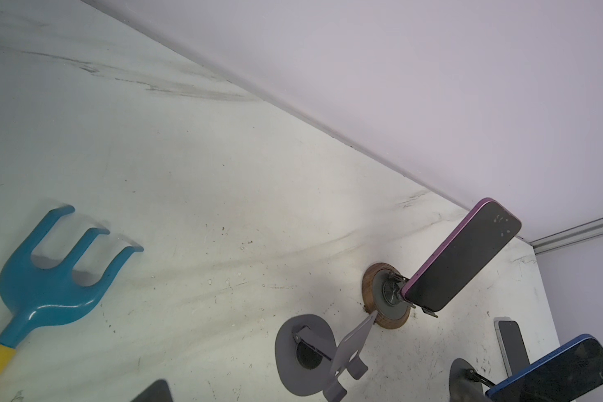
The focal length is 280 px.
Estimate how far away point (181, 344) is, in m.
0.267
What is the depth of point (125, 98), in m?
0.321
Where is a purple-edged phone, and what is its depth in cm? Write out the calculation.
Position in the image: (486, 229)
Opposite edges: (419, 305), (505, 209)
Apparent size = sqrt((505 - 419)^2 + (305 - 209)^2) = 129 px
Physical size: about 14.5 cm
Distance = focal length * physical size / apparent size = 280 * 14.5 / 129 = 31.5 cm
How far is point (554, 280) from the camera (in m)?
0.764
